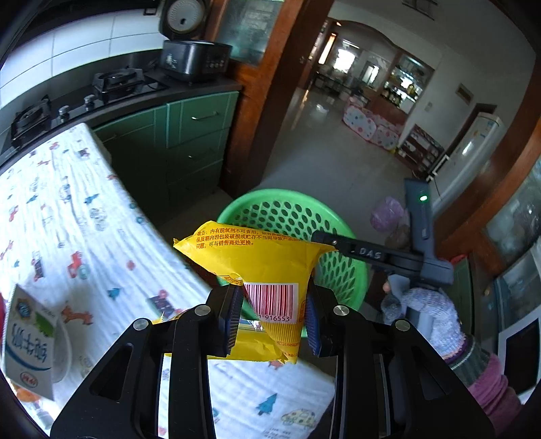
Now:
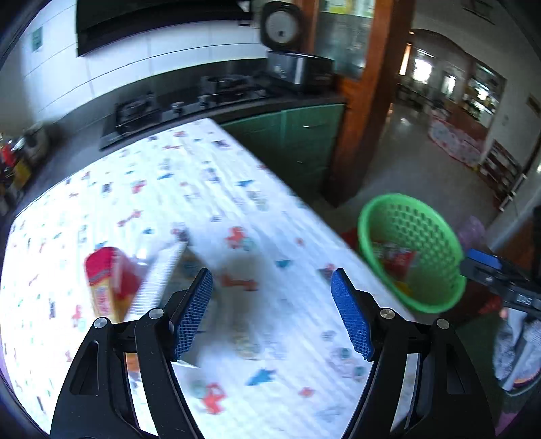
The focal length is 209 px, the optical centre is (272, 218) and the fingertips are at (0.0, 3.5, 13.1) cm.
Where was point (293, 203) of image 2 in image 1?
[131, 217]
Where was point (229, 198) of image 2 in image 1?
[74, 219]
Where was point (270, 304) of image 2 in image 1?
[106, 338]
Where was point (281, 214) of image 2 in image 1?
[116, 233]
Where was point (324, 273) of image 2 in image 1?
[155, 302]
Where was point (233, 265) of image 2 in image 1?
[73, 296]
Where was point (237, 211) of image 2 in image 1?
[78, 234]
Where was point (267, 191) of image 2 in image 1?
[108, 206]
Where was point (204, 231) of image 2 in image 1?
[52, 259]
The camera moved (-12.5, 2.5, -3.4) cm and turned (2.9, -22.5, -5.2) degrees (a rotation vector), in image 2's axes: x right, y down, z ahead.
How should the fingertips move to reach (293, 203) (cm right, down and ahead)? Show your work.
Match in image 1: (131, 217)
Lens distortion: too large to triangulate
Depth by eye ≈ 34.0 cm
Right of the camera = (x - centre x) · depth / focal length = (293 - 272) · 34.0 / 209 = 3.4 cm
Down from the camera = (y - centre y) · depth / focal length = (203 - 218) · 34.0 / 209 = -2.4 cm
From the fingertips = (right, down, depth) - fingertips = (3.4, -2.4, 34.0) - (0.0, 3.5, 13.1) = (3.4, -5.9, 20.9) cm
Would closing now pinch that exact spot? no
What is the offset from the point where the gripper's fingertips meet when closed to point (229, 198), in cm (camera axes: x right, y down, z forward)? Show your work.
Match in image 1: (74, 219)
Lens distortion: too large to triangulate
Depth by eye ≈ 33.9 cm
Right of the camera = (x - centre x) · depth / focal length = (229 - 272) · 33.9 / 209 = -7.0 cm
Down from the camera = (y - centre y) · depth / focal length = (198 - 218) · 33.9 / 209 = -3.2 cm
From the fingertips = (right, down, depth) - fingertips = (-7.0, -3.2, 33.9) - (0.0, 3.5, 13.1) = (-7.0, -6.7, 20.8) cm
Would closing now pinch that exact spot? no
